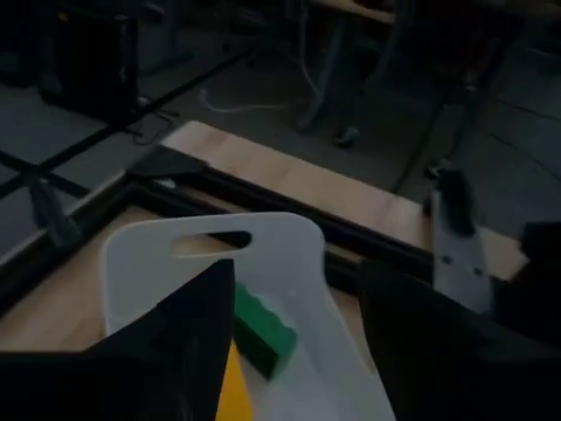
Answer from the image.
Measured at the fingertips, my distance to the green block near column 262, row 333 is fourteen centimetres.
